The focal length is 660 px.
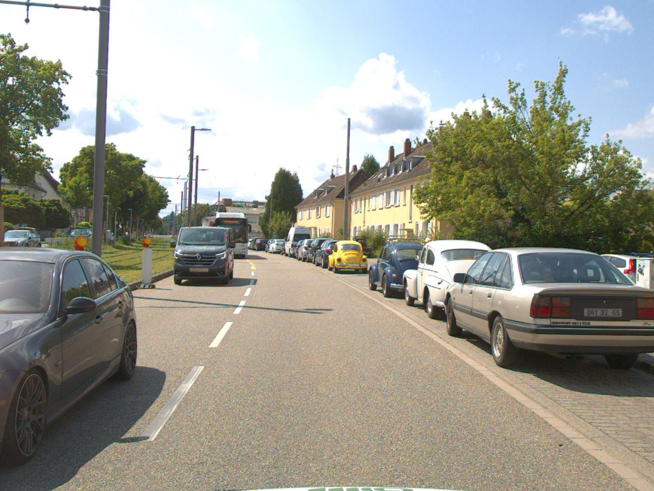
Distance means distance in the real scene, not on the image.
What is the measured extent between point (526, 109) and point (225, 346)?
31.0 meters

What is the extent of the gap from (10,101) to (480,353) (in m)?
31.0

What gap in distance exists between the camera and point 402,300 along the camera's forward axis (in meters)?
16.8

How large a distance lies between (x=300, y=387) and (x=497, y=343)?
2.83 metres

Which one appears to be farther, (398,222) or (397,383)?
(398,222)

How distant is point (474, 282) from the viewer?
1004 cm

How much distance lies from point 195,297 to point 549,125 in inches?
1021

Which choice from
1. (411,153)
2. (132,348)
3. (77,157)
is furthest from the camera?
(77,157)

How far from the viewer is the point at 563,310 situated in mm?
7191

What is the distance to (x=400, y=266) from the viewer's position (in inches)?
711

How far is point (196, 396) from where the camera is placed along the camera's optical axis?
661 cm

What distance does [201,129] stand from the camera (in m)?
45.8

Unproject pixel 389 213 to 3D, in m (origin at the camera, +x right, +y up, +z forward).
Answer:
(5.63, 2.72, 59.36)

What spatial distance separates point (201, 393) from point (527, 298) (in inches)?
148

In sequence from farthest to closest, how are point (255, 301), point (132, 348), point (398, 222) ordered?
point (398, 222) → point (255, 301) → point (132, 348)

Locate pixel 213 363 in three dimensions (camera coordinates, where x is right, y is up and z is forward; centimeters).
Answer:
(-143, -141, 835)

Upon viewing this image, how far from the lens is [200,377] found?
754 cm

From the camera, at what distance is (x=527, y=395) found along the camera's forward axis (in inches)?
267

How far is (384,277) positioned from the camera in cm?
1861

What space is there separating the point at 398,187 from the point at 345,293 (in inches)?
1501

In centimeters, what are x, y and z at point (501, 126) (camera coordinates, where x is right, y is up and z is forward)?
(869, 563, 3296)

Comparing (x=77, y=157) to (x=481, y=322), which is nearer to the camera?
(x=481, y=322)

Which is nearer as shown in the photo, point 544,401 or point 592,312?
point 544,401
